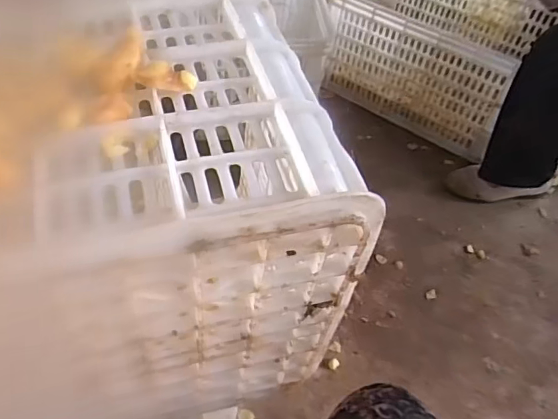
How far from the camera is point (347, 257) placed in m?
0.357

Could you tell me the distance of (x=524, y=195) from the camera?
108.9 cm

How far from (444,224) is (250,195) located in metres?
0.882

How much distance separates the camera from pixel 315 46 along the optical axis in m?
1.000

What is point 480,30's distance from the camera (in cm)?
127.4

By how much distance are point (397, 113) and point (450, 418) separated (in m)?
0.677

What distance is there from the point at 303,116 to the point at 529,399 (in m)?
0.762

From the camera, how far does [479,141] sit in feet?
3.684

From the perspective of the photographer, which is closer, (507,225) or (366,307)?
(366,307)

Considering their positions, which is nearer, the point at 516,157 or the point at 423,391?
the point at 423,391

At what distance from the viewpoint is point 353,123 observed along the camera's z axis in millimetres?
1267

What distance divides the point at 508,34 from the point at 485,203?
0.447 meters

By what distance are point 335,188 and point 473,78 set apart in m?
0.859

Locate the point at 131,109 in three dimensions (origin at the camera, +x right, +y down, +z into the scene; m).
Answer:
(-0.101, -0.069, 0.324)

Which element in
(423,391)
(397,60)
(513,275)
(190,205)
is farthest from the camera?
(397,60)

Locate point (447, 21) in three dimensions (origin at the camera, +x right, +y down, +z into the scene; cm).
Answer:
(43.0, -48.6, 130.9)

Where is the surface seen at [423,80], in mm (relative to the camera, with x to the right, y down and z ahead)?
(318, -289, 1131)

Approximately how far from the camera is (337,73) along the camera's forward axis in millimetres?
1248

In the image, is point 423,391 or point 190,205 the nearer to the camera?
point 190,205

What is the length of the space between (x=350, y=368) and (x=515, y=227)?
46.1cm

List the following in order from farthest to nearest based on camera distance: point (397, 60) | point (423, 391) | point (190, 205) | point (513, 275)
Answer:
point (397, 60)
point (513, 275)
point (423, 391)
point (190, 205)

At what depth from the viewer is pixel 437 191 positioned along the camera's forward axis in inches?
44.81

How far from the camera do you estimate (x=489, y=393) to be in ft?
2.866
